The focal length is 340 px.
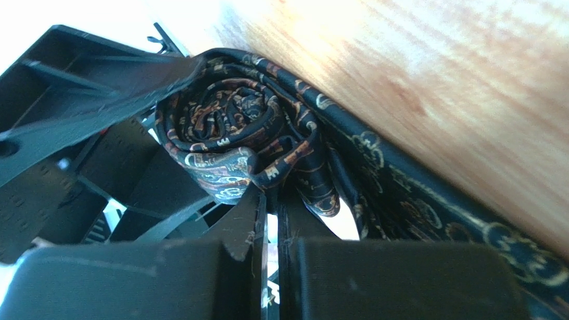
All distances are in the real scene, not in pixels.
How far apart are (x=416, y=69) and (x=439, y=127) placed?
0.040ft

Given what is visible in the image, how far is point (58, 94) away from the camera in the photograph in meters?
0.145

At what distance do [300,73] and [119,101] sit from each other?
0.074 m

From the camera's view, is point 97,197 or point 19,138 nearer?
point 19,138

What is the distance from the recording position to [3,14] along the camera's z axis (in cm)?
66.5

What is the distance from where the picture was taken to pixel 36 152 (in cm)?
13.0

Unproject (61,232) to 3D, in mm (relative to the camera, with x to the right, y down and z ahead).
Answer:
(-130, 42, 191)

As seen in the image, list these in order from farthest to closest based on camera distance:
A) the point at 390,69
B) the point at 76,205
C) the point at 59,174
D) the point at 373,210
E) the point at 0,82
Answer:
the point at 76,205, the point at 59,174, the point at 0,82, the point at 373,210, the point at 390,69

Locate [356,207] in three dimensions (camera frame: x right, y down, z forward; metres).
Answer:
(0.024, 0.016, 0.112)

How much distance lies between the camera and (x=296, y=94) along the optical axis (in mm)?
114

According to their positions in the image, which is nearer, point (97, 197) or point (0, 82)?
point (0, 82)

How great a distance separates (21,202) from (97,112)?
69mm

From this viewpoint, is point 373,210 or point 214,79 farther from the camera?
point 214,79

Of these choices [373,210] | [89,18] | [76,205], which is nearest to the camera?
[373,210]

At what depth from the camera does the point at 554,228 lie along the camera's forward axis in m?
0.054

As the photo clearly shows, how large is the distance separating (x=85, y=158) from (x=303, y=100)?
139mm

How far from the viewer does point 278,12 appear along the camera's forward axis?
0.306 ft

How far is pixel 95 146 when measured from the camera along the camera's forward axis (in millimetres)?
188

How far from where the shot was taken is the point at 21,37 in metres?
0.698

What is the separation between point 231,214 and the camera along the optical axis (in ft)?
0.339

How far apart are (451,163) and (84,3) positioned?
88.6 centimetres

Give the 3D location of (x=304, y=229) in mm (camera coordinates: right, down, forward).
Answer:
(5, 19, 91)
